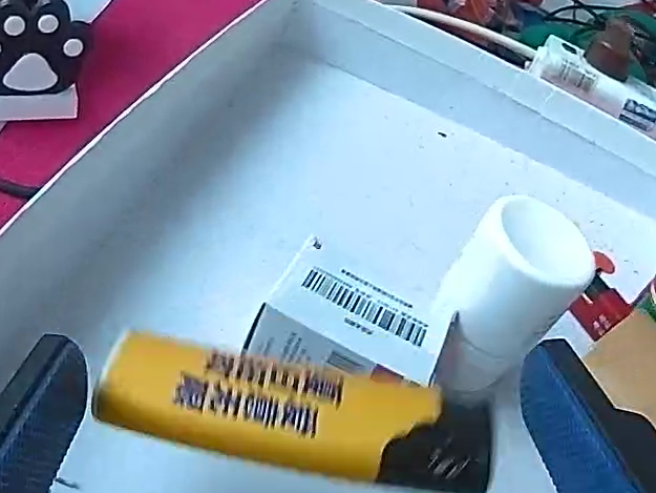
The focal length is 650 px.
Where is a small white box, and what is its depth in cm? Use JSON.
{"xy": [324, 310], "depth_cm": 16.5}
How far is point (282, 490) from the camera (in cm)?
15.6
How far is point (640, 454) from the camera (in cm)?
7.5
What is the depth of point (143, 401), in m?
0.111
